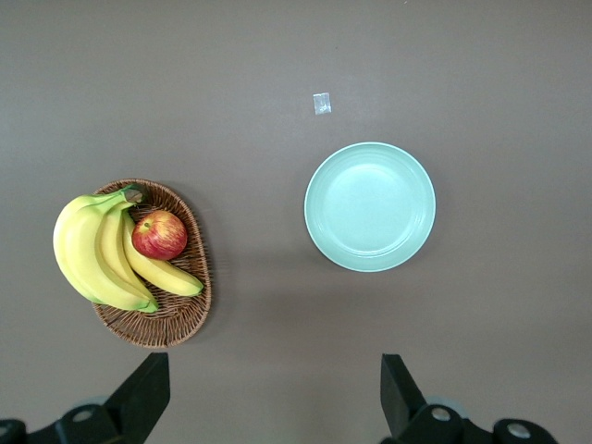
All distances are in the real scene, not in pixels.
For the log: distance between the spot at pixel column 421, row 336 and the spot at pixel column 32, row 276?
26.4 in
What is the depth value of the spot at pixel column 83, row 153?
22.7 in
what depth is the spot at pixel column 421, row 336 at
23.2 in
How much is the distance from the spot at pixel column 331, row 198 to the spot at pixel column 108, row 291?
13.9 in
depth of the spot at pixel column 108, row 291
19.9 in
